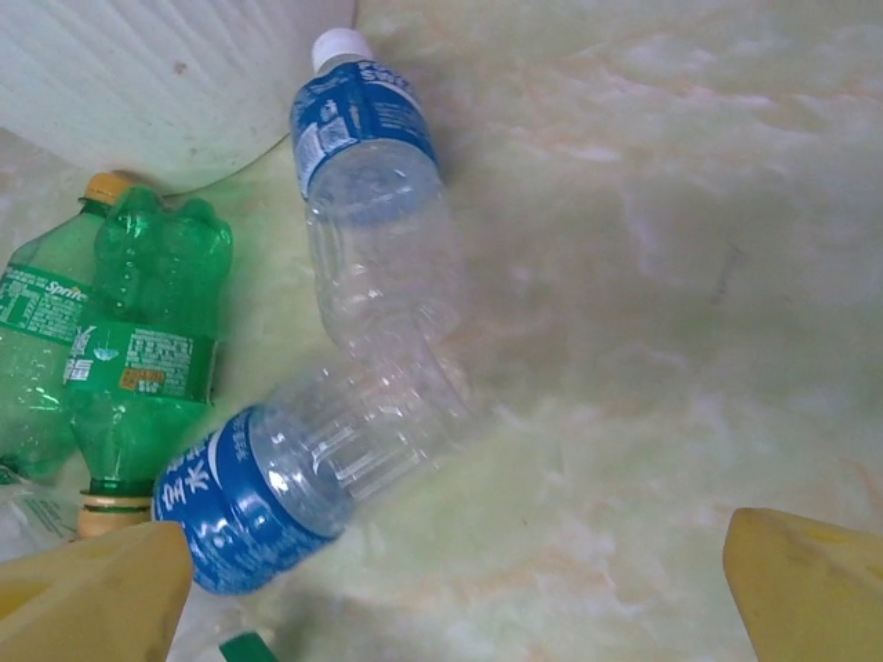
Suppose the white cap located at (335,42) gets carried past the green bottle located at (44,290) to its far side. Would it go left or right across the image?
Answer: left
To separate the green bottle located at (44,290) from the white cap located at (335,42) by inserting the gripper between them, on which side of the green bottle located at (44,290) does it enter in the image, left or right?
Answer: right
